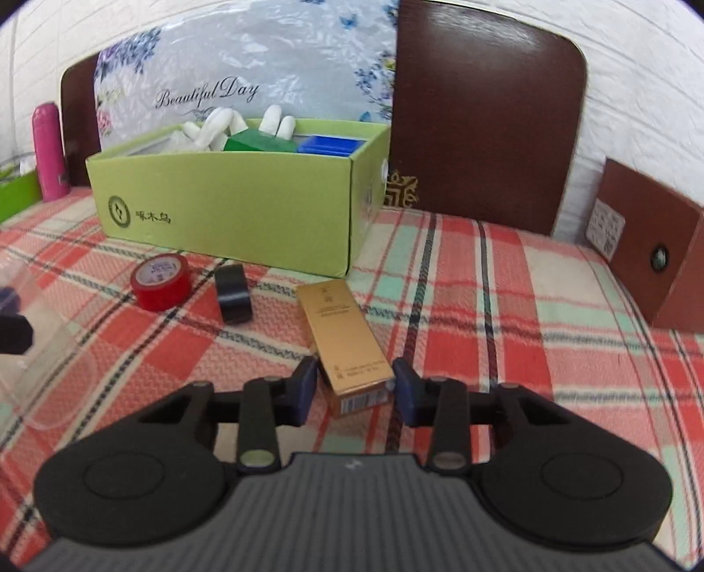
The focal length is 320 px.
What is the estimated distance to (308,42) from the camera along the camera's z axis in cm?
28.2

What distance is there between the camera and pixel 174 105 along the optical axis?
0.347 m

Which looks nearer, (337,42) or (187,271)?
(187,271)

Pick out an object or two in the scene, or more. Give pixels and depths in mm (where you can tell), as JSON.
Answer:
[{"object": "pink bottle", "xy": [51, 152]}, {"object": "gold carton", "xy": [346, 348], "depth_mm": 156}]

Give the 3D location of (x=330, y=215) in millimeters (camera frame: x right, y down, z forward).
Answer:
(-14, -44, 204)

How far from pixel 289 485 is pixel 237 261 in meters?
0.221

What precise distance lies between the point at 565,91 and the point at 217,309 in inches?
15.28

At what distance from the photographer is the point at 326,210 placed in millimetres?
202

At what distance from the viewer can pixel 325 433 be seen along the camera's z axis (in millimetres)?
141

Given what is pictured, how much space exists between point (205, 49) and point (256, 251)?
0.296 metres

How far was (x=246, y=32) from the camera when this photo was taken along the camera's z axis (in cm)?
28.2

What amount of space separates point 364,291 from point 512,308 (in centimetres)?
10.9

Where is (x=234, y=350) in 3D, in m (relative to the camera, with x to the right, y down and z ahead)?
(-0.068, 0.038, 0.178)

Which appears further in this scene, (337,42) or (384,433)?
(337,42)

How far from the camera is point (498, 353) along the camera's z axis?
18.3 centimetres

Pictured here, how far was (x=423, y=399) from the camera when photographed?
0.306 feet

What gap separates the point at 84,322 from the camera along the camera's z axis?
0.579ft

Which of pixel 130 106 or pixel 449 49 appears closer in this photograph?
pixel 449 49
